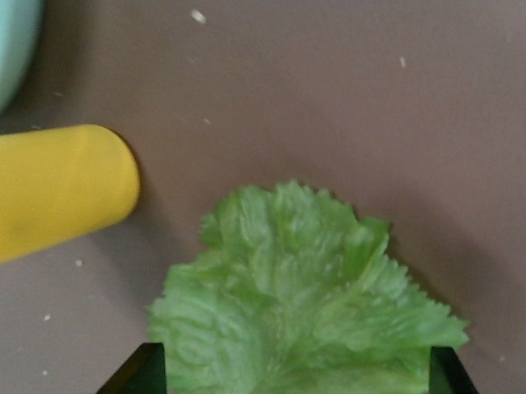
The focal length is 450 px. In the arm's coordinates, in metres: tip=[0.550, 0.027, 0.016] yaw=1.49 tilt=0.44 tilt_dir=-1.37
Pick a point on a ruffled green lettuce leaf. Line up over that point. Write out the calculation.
Ruffled green lettuce leaf: pixel (298, 339)
Going straight down, the gripper lands at: (308, 346)
Error right in the image: about -0.004 m
Error up in the image: about 0.002 m
Image right, in the arm's axes = (cos(yaw), sin(yaw)) = (cos(1.49), sin(1.49)) = (0.081, 0.997)
Image up, in the arm's axes = (-sin(yaw), cos(yaw)) = (-0.997, 0.081)
Move = error right * image right + error up * image up = -0.004 * (0.081, 0.997) + 0.002 * (-0.997, 0.081) = (-0.002, -0.004) m
New position = tip + move = (0.550, 0.027) + (-0.002, -0.004) = (0.548, 0.023) m
Distance to move = sqrt((-0.002)^2 + (-0.004)^2) = 0.004 m
Lined up already (within 0.02 m)? 0.004 < 0.02, so yes
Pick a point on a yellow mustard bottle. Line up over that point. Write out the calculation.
Yellow mustard bottle: pixel (36, 197)
Going straight down, the gripper lands at: (308, 346)
Error right in the image: about -0.087 m
Error up in the image: about 0.058 m
Image right, in the arm's axes = (cos(yaw), sin(yaw)) = (cos(1.49), sin(1.49)) = (0.081, 0.997)
Image up, in the arm's axes = (-sin(yaw), cos(yaw)) = (-0.997, 0.081)
Move = error right * image right + error up * image up = -0.087 * (0.081, 0.997) + 0.058 * (-0.997, 0.081) = (-0.065, -0.082) m
New position = tip + move = (0.550, 0.027) + (-0.065, -0.082) = (0.485, -0.055) m
Distance to move = sqrt((-0.065)^2 + (-0.082)^2) = 0.105 m
Lined up already (within 0.02 m)? 0.105 >= 0.02, so no
